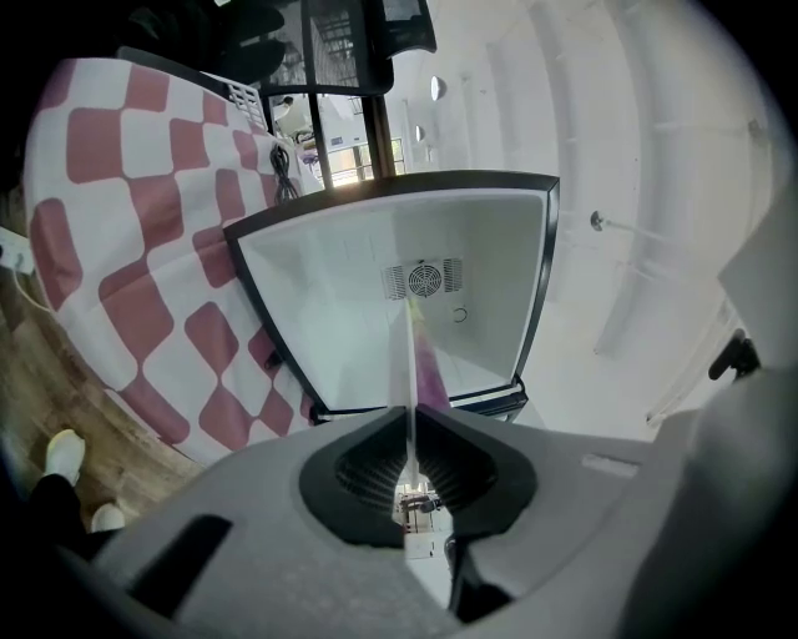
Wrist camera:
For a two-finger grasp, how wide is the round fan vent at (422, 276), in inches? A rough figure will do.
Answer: about 3 in
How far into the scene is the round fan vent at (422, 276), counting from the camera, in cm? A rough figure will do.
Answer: about 48 cm
